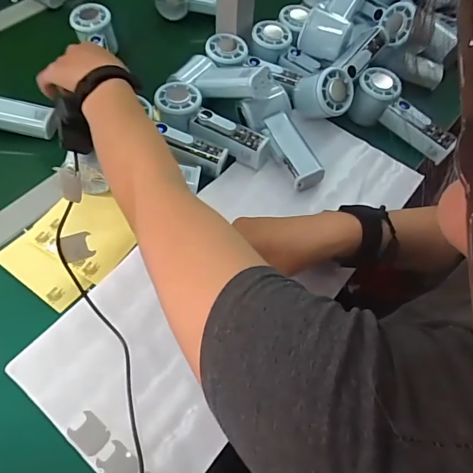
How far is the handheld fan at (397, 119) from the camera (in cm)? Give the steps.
Endpoints: (355, 89), (456, 140)
Real size ~ 15.3 cm
Apparent size = sqrt((456 - 355)**2 + (140 - 89)**2) = 113 px
Focal length ~ 410 px
Distance = focal length * real size / apparent size = 410 * 15.3 / 113 = 55.5 cm
